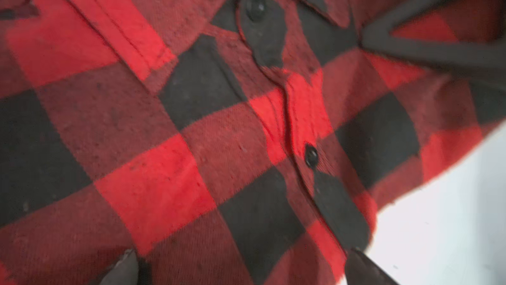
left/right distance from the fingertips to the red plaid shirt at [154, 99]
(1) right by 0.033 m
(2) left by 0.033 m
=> (2) left by 0.033 m
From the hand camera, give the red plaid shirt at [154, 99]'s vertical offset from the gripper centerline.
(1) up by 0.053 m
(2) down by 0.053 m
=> (1) up by 0.053 m
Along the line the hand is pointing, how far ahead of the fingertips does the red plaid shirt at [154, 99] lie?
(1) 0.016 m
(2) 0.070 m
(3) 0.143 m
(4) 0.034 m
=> (4) 0.034 m
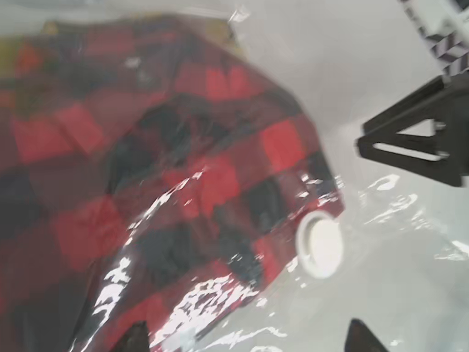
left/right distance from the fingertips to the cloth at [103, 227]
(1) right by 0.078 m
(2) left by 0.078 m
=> (2) left by 0.078 m
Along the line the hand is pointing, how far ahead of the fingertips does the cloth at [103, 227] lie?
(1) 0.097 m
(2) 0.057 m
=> (1) 0.097 m
